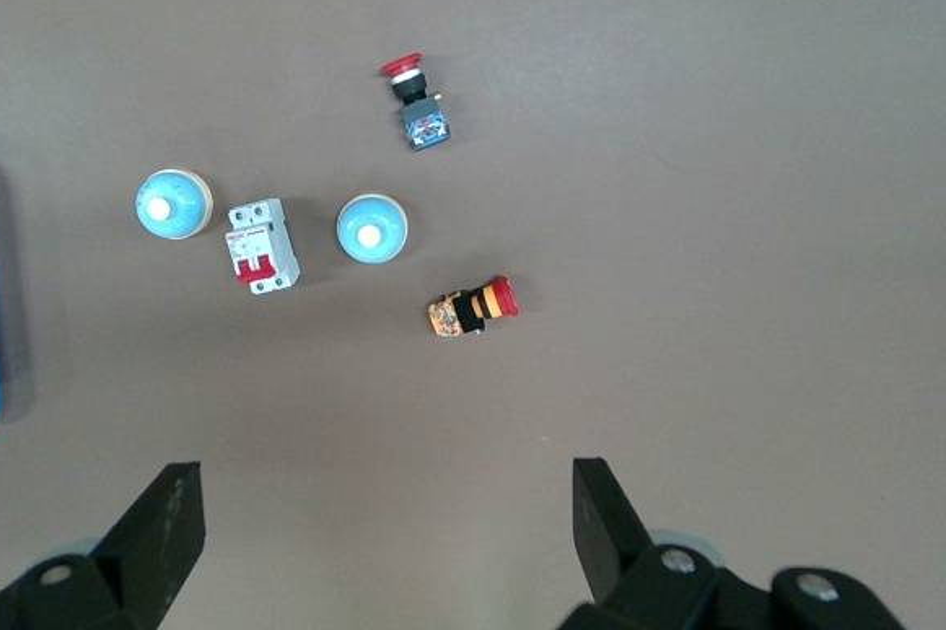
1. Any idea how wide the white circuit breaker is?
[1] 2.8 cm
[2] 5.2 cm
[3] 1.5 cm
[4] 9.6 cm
2
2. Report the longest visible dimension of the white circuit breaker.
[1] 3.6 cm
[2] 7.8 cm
2
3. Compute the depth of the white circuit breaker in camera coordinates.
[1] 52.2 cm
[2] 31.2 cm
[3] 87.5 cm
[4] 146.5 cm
1
